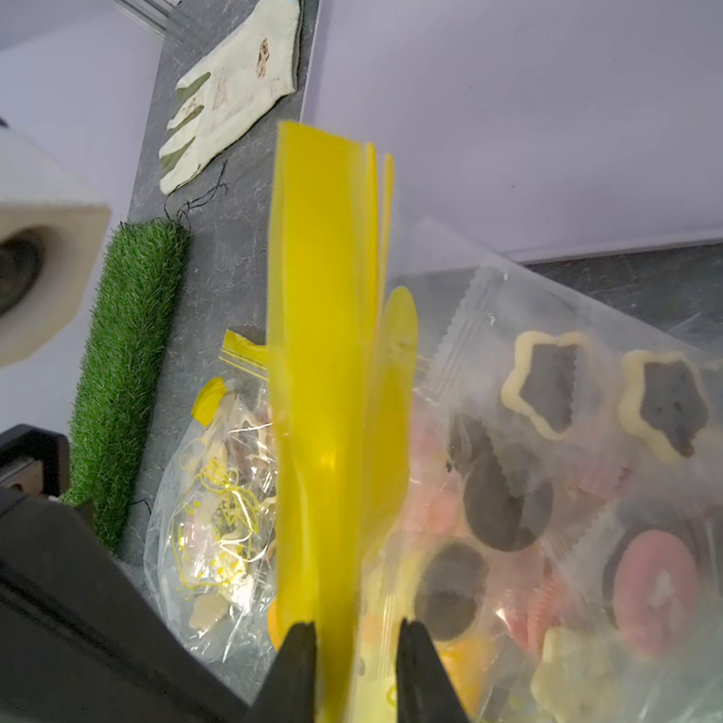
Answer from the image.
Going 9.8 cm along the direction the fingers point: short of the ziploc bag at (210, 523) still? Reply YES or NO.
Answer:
YES
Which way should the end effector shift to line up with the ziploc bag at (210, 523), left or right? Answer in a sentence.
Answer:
The lateral correction needed for the ziploc bag at (210, 523) is to the left.
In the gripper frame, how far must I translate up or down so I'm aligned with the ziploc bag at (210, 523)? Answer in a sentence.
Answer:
The gripper's vertical error to the ziploc bag at (210, 523), expressed in its own frame, is 15.8 cm down.
